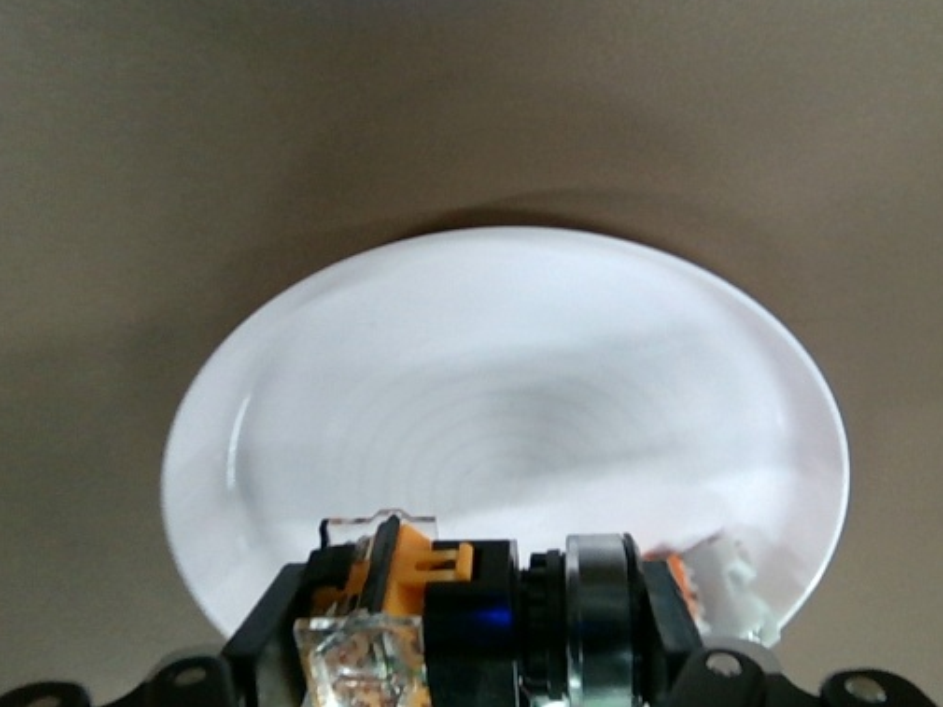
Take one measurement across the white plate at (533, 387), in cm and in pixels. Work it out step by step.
Actual size ≈ 17.0 cm
Opposite edges: (171, 434), (839, 421)
Apparent size = √((839 - 171)² + (434 - 421)²) = 668 px
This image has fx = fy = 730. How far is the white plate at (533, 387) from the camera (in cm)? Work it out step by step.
Depth = focal length × actual size / apparent size = 730 × 17.0 / 668 = 18.6 cm
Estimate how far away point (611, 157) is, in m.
0.17
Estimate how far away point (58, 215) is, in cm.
16.7
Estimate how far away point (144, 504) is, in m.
0.21
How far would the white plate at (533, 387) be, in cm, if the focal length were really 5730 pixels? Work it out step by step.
Depth = focal length × actual size / apparent size = 5730 × 17.0 / 668 = 145.8 cm
